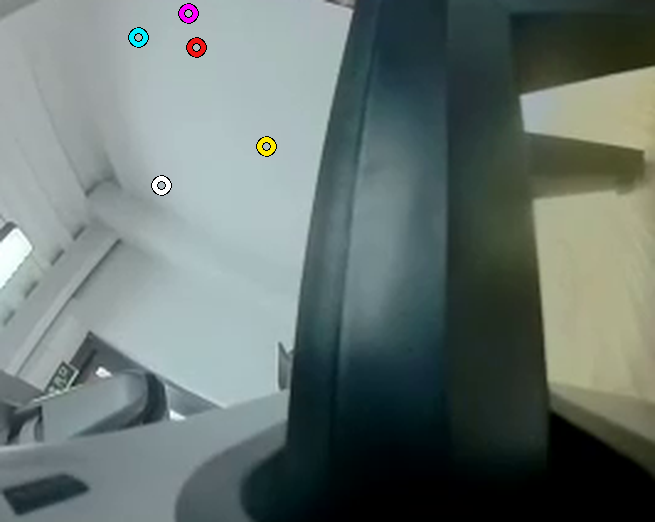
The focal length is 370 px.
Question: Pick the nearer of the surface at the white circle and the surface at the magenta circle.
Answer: surface at the magenta circle

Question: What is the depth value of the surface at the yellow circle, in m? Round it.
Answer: 1.4

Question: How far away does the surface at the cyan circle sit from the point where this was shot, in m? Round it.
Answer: 1.3

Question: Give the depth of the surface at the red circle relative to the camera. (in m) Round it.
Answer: 1.2

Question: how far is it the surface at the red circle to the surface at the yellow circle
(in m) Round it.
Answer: 0.4

